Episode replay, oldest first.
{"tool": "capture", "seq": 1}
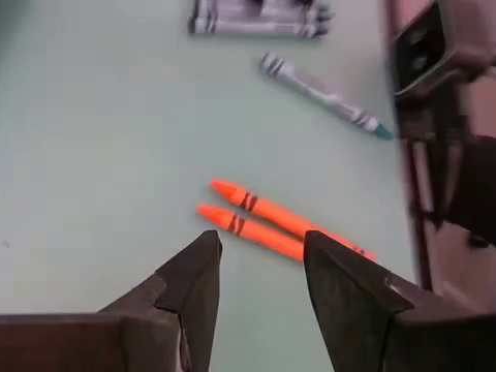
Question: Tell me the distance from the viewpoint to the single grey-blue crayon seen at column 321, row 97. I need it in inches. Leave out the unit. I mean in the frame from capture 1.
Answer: 8.0

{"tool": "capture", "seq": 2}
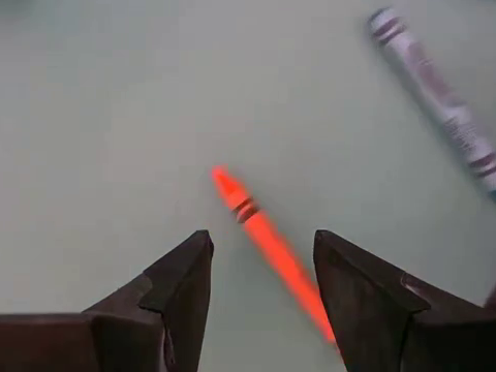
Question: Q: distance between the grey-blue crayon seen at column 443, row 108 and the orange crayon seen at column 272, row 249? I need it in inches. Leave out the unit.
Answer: 3.3

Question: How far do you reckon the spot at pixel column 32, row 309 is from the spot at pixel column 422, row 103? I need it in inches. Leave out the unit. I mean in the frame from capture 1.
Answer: 8.9

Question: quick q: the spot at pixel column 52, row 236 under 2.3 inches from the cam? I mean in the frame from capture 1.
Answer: no

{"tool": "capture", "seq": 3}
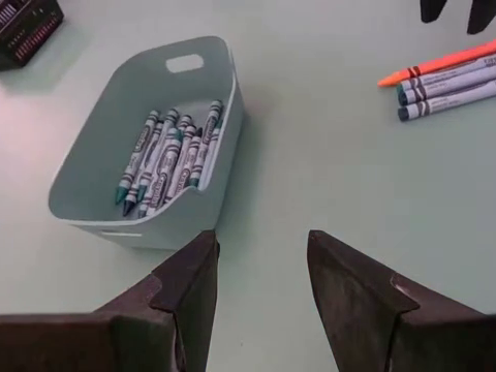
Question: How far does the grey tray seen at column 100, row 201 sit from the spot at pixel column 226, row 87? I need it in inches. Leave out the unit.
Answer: 5.2

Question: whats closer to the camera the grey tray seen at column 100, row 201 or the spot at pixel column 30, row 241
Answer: grey tray seen at column 100, row 201

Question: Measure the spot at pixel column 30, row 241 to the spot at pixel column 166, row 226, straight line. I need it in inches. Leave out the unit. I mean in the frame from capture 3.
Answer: 6.7

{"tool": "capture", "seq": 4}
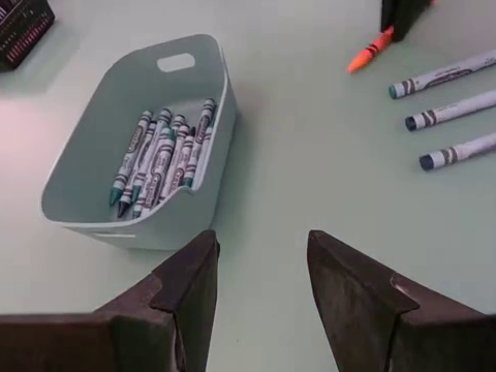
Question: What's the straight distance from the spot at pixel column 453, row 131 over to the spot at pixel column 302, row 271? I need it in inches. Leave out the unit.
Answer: 4.8

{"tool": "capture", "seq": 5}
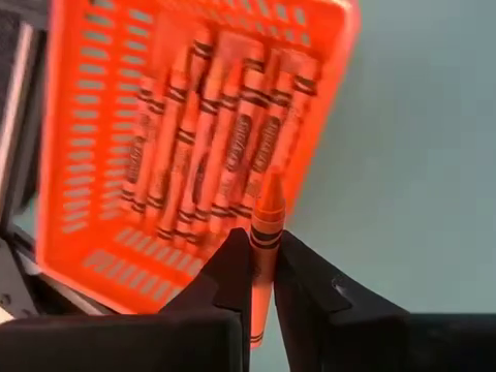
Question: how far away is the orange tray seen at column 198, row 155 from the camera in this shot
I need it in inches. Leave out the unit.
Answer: 6.9

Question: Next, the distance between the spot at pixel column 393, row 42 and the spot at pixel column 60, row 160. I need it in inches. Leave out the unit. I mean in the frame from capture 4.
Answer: 10.1

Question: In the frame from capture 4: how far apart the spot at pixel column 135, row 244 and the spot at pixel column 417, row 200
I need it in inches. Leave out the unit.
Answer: 6.6

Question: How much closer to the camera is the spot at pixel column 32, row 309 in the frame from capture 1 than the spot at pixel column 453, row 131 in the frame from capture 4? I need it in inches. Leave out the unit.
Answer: 3.0

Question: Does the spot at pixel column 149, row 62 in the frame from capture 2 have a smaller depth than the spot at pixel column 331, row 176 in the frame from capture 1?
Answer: yes

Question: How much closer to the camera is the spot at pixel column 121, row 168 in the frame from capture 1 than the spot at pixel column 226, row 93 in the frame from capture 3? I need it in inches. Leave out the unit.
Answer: 4.5

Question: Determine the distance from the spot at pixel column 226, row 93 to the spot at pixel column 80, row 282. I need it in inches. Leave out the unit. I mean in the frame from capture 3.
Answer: 7.1

